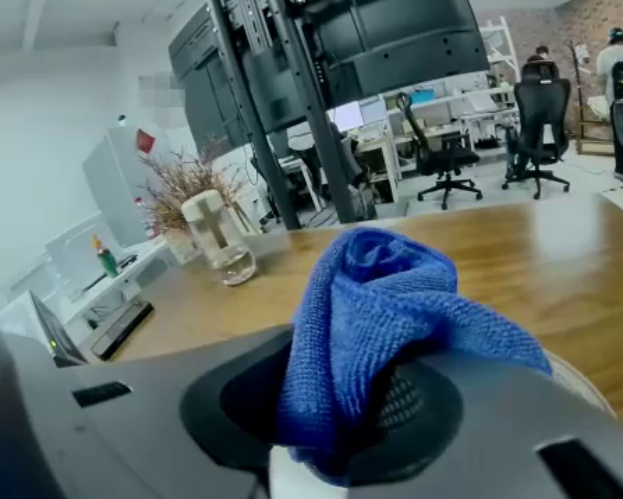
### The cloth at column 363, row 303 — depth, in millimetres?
Approx. 88mm.

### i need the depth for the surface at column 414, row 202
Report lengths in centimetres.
Approx. 202.5cm.

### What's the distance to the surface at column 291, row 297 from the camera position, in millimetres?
Approx. 280mm.

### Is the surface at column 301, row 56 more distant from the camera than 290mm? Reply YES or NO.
YES.

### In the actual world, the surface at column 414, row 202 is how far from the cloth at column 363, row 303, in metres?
Approx. 2.268m.

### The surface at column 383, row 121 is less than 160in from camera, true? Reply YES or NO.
YES.

